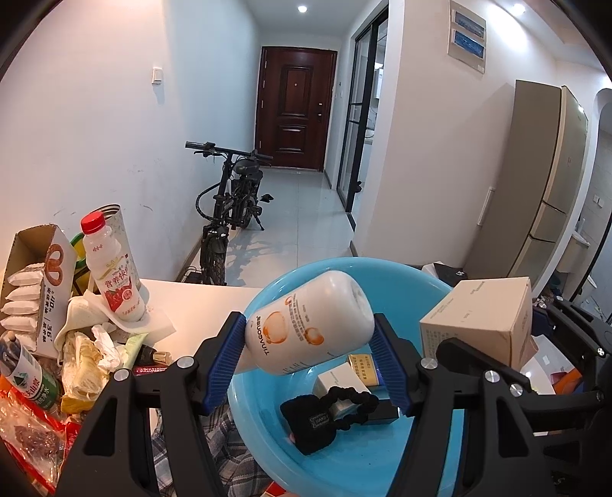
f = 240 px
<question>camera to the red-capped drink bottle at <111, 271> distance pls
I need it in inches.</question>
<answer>Roughly 9.8 inches.</answer>
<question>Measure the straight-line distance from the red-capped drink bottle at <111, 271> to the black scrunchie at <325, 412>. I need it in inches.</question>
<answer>Looks like 13.0 inches.</answer>
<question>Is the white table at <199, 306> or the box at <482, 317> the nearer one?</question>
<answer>The box is in front.</answer>
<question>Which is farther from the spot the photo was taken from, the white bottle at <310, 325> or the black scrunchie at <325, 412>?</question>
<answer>I'd go with the black scrunchie.</answer>
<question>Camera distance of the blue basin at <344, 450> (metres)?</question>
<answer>Roughly 0.197 metres.</answer>
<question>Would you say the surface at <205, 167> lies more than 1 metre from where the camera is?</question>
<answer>yes</answer>
